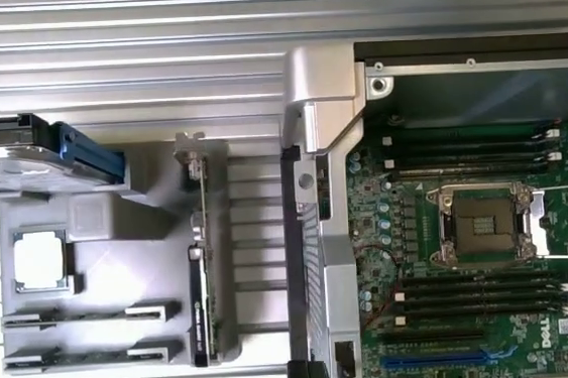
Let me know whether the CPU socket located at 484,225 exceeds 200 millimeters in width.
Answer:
nope
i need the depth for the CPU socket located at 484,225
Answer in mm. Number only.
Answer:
359
